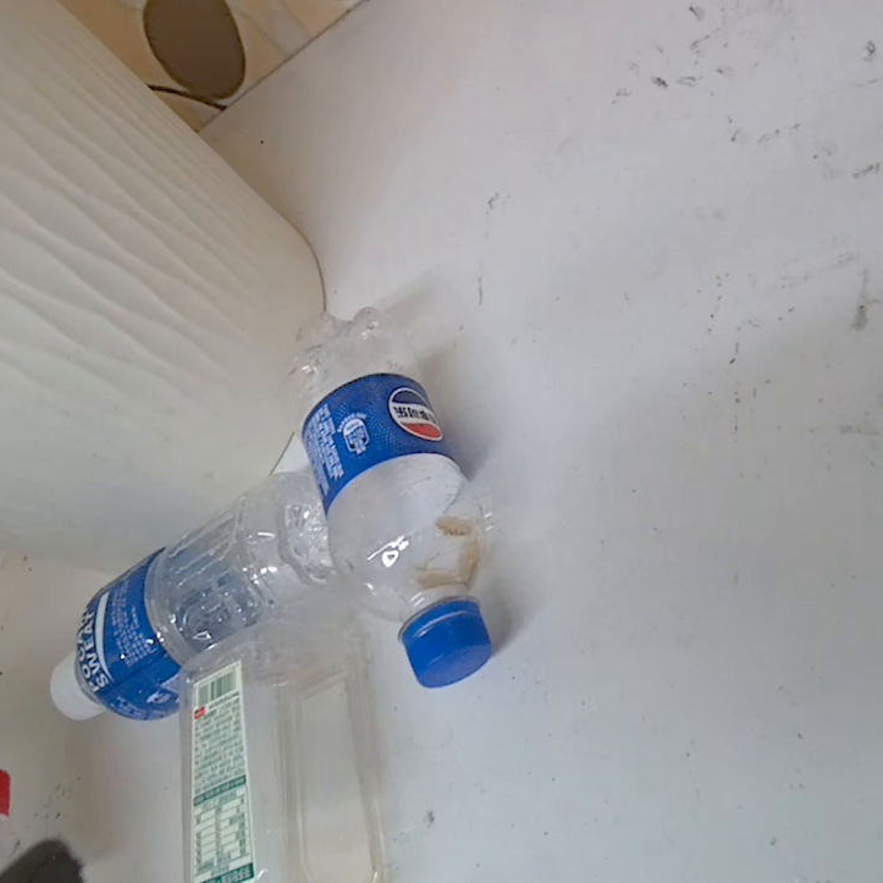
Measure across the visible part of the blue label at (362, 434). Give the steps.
True size ≈ 5.3 cm
Opposite edges: (310, 457), (431, 405)
Size in pixels = sqrt((431 - 310)^2 + (457 - 405)^2) = 132 px
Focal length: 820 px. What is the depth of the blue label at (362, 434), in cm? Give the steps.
Depth = focal length * true size / size in pixels = 820 * 5.3 / 132 = 32.9 cm
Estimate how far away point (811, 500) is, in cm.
27.9
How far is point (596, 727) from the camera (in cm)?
28.9
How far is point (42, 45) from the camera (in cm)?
32.7
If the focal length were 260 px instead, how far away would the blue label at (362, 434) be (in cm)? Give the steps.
Depth = focal length * true size / size in pixels = 260 * 5.3 / 132 = 10.4 cm
